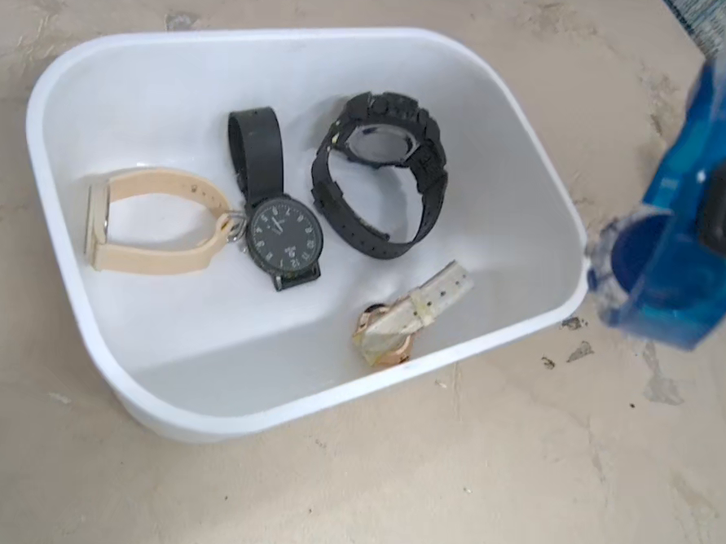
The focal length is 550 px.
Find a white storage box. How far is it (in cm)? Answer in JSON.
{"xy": [221, 357], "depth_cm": 25.5}
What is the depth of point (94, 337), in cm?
17.4
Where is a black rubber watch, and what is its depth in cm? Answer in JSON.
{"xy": [384, 129], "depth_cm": 29.3}
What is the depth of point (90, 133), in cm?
24.3
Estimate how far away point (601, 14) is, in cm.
49.5
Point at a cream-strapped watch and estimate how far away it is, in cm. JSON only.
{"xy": [145, 181], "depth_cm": 26.1}
